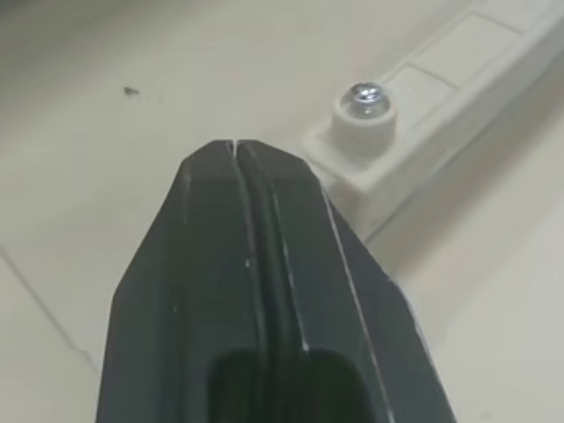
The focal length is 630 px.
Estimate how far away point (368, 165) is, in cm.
12.6
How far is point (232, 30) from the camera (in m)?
0.190
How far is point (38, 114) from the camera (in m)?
0.174
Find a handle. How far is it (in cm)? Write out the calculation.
Position in the image: (498, 41)
Endpoints: (456, 18), (523, 91)
Size in the image = sqrt((523 - 456)**2 + (91 - 18)**2) = 99 px
Real size ~ 2.3 cm
Depth = focal length * real size / size in the image = 630 * 2.3 / 99 = 14.6 cm
